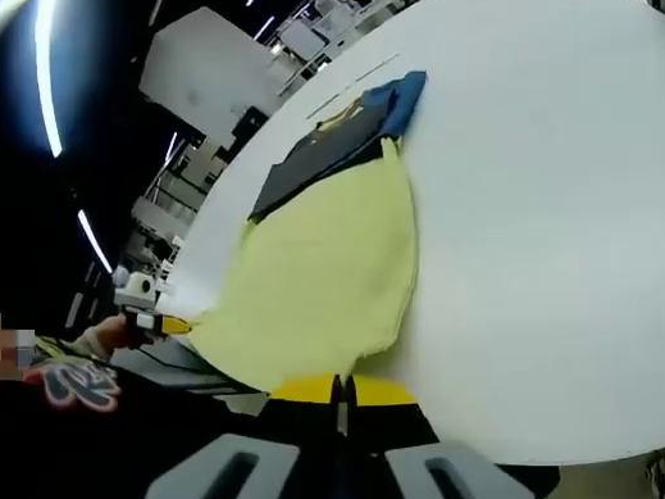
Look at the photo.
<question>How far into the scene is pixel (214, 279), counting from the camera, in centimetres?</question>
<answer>48.6 cm</answer>
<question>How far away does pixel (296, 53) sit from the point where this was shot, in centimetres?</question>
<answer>206.5 cm</answer>
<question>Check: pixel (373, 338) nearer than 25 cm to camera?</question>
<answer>Yes</answer>
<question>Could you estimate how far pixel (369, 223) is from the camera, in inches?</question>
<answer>7.5 in</answer>
